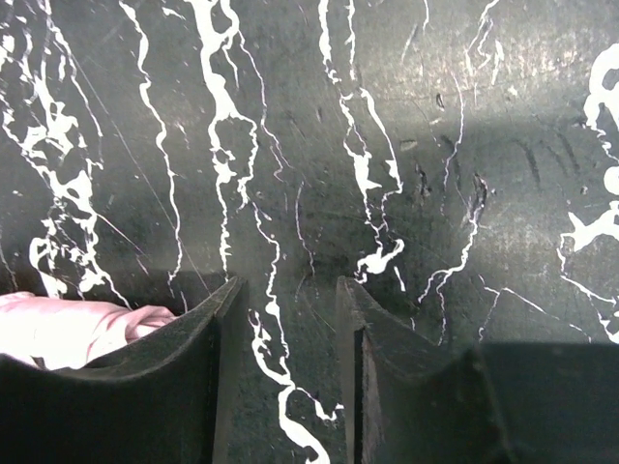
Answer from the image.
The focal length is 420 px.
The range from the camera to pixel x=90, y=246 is 23 centimeters.
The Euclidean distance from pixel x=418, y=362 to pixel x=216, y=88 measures 16 centimeters.
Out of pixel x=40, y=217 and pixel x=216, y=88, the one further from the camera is pixel x=40, y=217.
